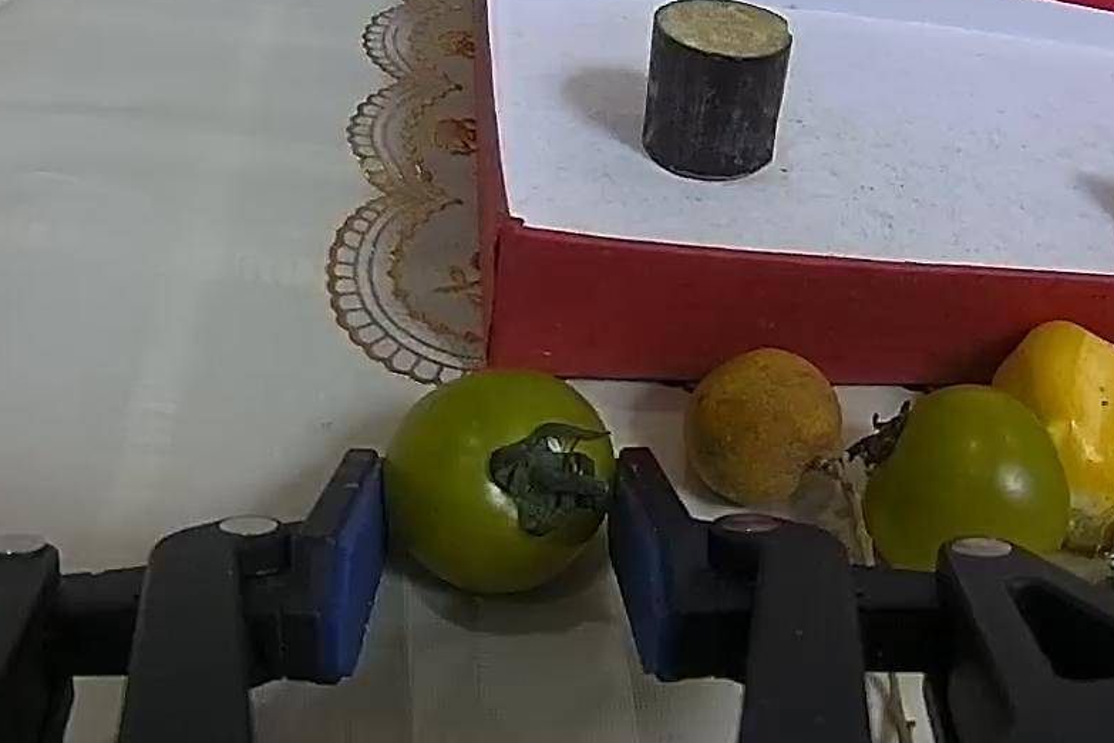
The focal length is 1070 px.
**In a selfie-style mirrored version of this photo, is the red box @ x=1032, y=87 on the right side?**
no

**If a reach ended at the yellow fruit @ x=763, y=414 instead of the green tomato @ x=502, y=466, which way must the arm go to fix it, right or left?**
left

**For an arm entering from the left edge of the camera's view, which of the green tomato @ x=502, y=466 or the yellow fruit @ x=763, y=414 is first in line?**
the green tomato

